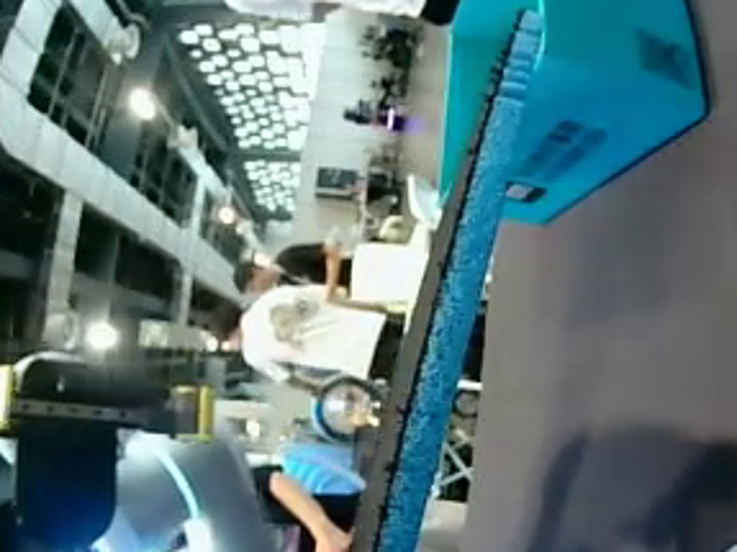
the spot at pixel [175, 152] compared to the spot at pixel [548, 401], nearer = spot at pixel [548, 401]
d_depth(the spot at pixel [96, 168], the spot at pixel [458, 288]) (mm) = 6116
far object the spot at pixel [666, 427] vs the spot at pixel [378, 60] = spot at pixel [378, 60]
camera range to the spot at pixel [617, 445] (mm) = 423
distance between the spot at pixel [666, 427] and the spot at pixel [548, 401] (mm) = 245
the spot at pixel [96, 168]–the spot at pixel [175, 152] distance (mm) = 1912
